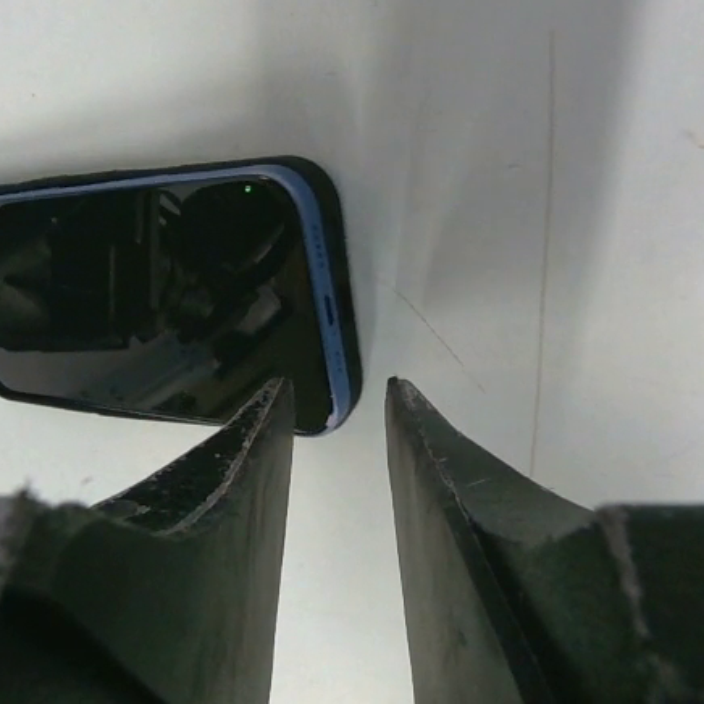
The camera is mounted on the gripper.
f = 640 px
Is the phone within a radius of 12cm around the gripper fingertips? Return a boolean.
true
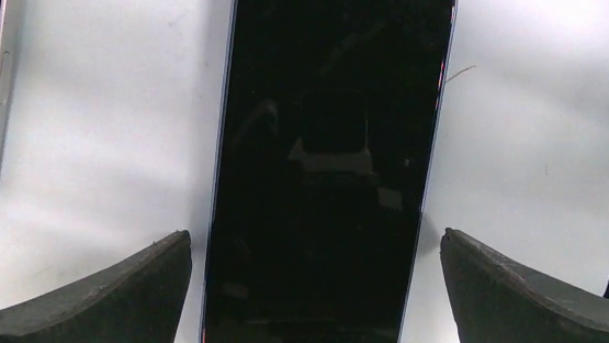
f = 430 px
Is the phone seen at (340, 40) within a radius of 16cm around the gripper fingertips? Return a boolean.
true
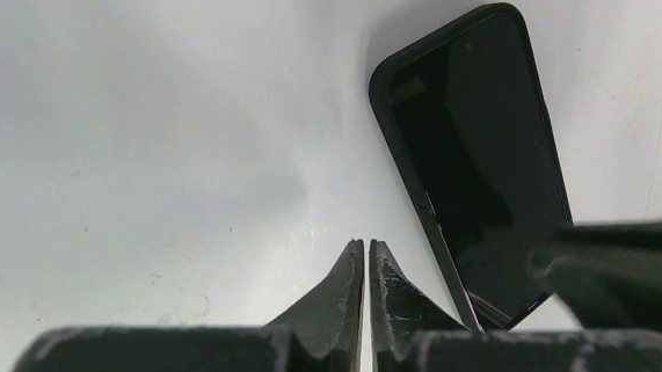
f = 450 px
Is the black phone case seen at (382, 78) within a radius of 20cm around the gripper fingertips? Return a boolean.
true
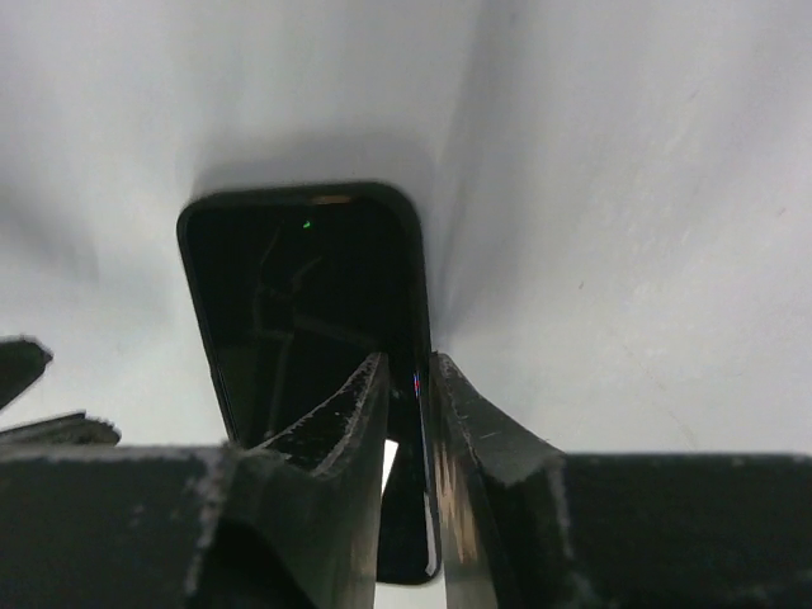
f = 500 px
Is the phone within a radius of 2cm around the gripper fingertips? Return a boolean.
false
